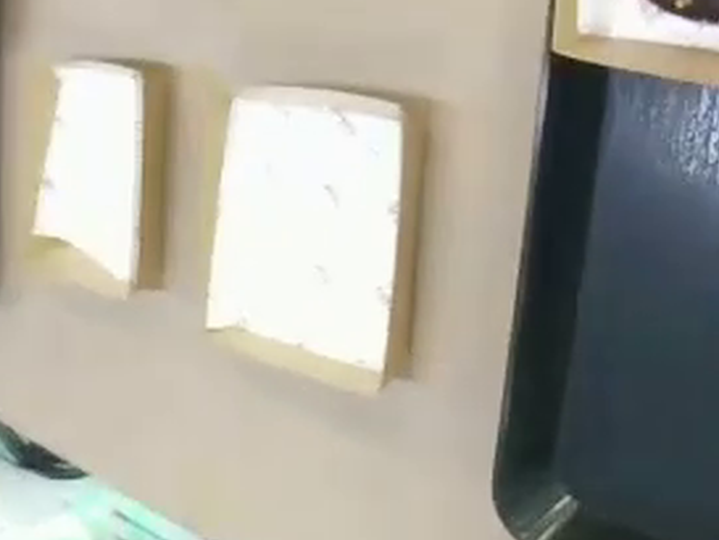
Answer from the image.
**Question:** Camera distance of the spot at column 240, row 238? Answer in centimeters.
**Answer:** It's 52.5 cm away.

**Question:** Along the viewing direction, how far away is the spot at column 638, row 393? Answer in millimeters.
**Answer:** 399 mm or so.

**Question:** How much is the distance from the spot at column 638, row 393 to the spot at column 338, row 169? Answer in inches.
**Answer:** The distance is about 7.3 in.

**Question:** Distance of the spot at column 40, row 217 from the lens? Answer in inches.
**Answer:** About 26.3 in.

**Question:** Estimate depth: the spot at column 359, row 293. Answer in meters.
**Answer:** About 0.487 m from the camera.

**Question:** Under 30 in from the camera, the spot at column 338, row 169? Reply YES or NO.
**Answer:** YES

